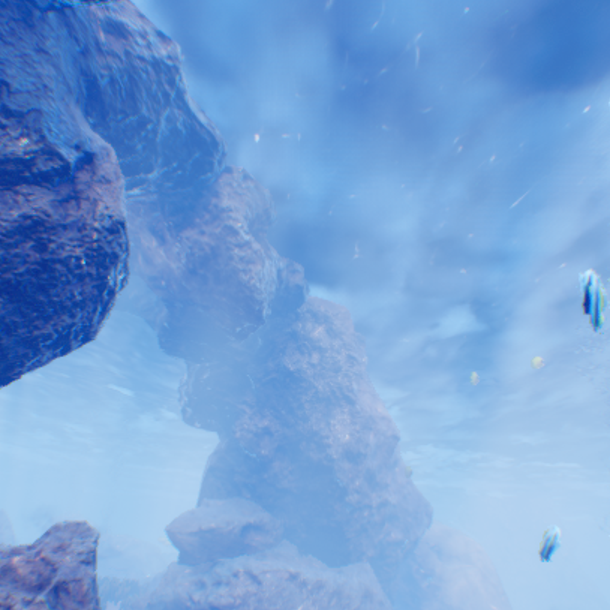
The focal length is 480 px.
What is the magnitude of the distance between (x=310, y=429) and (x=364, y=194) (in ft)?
26.1

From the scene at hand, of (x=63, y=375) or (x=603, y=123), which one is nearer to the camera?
(x=603, y=123)

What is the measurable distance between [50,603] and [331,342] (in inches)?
498

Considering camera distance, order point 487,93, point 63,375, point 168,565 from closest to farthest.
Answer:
point 487,93, point 168,565, point 63,375

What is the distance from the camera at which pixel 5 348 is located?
19.6 feet

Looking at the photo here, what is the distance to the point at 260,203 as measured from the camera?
1334 cm

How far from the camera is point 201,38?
10346mm

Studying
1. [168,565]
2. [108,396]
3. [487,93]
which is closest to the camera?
[487,93]

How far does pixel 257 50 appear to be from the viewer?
1044 centimetres

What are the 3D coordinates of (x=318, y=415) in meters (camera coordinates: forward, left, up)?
(16.61, -0.48, -4.01)

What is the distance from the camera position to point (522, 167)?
12.2 m

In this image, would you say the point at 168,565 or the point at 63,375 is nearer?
the point at 168,565

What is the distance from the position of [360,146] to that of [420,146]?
1409mm

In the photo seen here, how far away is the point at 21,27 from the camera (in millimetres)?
6303

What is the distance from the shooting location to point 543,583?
140 ft

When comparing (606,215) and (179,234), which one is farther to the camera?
(606,215)

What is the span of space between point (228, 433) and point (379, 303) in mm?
7761

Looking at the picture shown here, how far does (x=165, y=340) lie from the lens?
15895 millimetres

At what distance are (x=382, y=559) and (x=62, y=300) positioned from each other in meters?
17.0

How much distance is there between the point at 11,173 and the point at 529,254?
13702 mm

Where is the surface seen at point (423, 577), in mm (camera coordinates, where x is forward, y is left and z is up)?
(21531, -5722, -13215)

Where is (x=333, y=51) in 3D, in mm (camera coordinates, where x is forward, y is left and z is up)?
(10303, -559, 4889)

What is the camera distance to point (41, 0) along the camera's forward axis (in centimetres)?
641
